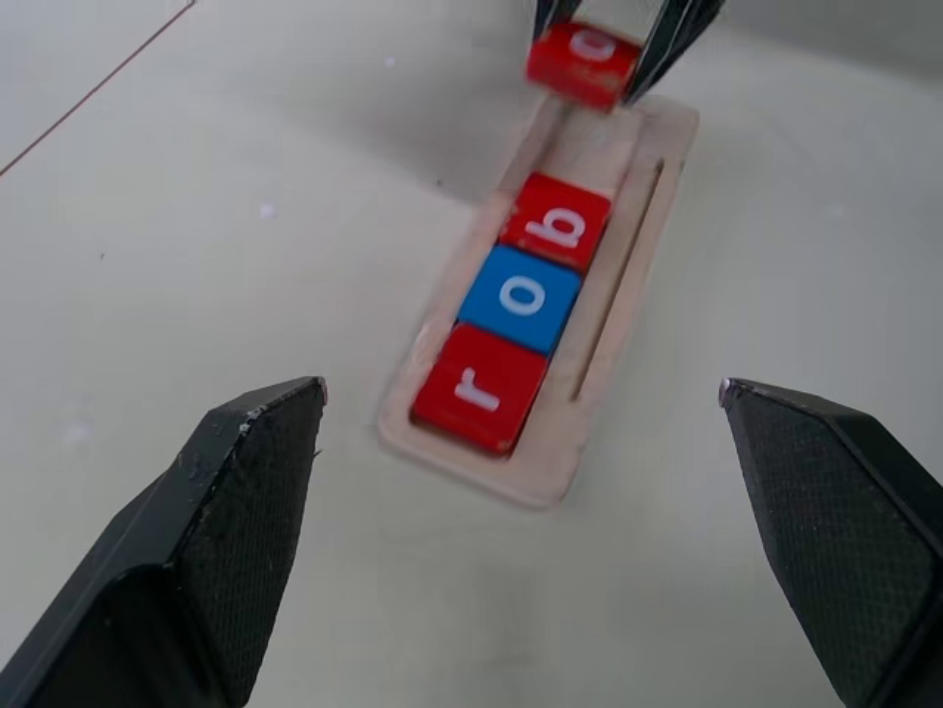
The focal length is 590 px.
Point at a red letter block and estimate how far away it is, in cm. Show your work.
Pixel: (557, 220)
Edges: (515, 205), (598, 238)
Size in the image = √((598 − 515)² + (238 − 205)²) = 89 px
Physical size ≈ 3.1 cm
Depth = focal length × physical size / size in the image = 590 × 3.1 / 89 = 20.6 cm
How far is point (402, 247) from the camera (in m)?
0.205
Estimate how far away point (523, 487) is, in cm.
16.4
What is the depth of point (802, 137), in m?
0.224
